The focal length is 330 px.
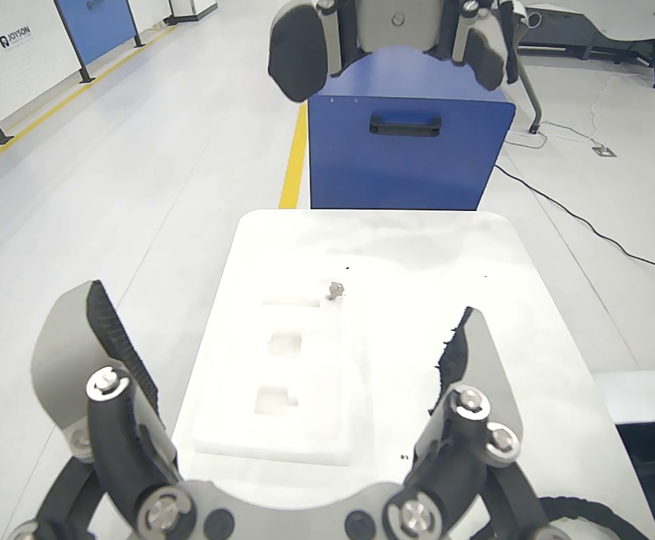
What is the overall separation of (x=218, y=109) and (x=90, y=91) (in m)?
1.724

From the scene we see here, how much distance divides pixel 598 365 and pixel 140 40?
232.18 inches

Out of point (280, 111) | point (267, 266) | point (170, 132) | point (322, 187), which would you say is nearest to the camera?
point (267, 266)

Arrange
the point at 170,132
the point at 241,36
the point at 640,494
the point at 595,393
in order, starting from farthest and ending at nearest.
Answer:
the point at 241,36 > the point at 170,132 > the point at 595,393 > the point at 640,494

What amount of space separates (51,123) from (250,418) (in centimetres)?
361.7

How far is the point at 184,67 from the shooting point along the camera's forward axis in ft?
11.763

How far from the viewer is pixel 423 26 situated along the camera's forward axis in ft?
0.753

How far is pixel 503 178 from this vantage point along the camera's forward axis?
2.059m

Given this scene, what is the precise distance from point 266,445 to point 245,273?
0.988 ft

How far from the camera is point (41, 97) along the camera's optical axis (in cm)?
298.1

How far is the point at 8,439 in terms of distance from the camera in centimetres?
89.4

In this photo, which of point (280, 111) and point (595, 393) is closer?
point (595, 393)

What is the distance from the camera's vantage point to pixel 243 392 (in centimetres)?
42.7

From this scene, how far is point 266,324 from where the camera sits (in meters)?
0.509

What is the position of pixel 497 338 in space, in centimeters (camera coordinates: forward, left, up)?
(54.0, -26.9, -11.0)

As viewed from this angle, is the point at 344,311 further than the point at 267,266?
No

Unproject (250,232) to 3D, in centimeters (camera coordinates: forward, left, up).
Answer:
(72.4, 16.9, 8.4)

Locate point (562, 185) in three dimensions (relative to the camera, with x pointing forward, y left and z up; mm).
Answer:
(2006, -1345, 481)

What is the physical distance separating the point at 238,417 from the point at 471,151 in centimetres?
69.0

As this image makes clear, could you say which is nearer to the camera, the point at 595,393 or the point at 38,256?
the point at 595,393

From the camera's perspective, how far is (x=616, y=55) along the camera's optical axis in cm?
360.4

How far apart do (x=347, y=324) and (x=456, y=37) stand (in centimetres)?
41.1

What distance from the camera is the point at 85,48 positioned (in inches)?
134.84
